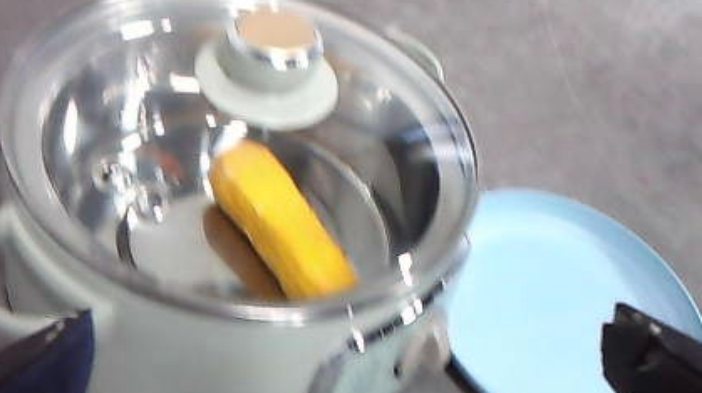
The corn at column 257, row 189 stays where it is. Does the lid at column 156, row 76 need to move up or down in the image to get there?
Down

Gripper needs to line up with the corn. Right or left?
Left

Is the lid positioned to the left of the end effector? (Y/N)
Y

